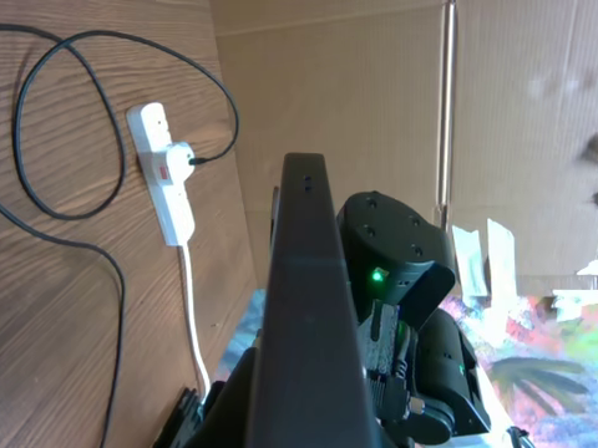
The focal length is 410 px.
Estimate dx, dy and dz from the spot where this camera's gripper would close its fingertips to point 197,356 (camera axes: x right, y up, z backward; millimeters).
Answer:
(-165, -189, -577)

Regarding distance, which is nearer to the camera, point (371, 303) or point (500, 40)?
point (371, 303)

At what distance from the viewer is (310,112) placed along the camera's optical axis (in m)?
0.827

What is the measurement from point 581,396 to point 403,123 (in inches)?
31.88

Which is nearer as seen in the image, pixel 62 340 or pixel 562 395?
pixel 62 340

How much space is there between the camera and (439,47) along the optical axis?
744 millimetres

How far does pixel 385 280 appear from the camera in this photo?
0.696 ft

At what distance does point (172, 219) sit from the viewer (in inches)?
22.63

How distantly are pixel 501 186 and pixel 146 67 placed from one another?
2.272 ft

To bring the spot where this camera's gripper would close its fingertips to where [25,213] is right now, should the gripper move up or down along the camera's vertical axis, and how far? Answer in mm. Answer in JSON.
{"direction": "up", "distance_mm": 44}

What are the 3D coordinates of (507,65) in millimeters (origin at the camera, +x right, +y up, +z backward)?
(372, 284, -740)

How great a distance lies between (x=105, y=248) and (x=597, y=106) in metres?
0.846

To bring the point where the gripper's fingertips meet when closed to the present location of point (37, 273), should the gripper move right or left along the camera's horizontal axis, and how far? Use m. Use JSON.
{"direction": "left", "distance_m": 0.240}

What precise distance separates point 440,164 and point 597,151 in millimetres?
276

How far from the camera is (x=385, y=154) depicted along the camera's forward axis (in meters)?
0.838

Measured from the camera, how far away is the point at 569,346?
96.4cm

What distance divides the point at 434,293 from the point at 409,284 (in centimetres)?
1.8

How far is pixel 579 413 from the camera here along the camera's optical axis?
103.4 centimetres

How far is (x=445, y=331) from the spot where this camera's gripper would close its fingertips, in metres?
0.213

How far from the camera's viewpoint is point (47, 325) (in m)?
0.376

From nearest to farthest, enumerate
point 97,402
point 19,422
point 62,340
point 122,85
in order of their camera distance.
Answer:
point 19,422 → point 62,340 → point 97,402 → point 122,85

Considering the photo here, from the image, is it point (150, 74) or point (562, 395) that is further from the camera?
point (562, 395)

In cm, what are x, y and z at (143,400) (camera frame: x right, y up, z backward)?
(-20.8, -23.6, -52.7)

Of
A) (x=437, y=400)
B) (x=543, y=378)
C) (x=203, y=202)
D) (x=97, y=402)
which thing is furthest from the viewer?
(x=543, y=378)

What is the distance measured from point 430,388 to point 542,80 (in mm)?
708

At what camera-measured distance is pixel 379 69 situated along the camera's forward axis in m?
0.773

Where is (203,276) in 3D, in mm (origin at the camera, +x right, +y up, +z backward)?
(-171, -95, -715)
